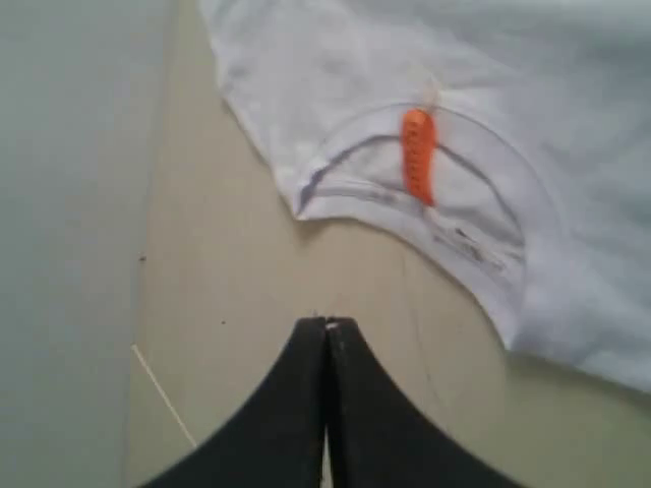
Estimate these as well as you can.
In this image, the depth of the collar located at (406, 219) is roughly 28.4 cm.
Seen from the camera, the surface at (538, 284) lies at a depth of 21.9 cm.
From where the picture was taken, the tag located at (416, 159) is about 26.2 cm away.
The distance between the lens and the surface at (396, 136) is 28.6 cm.
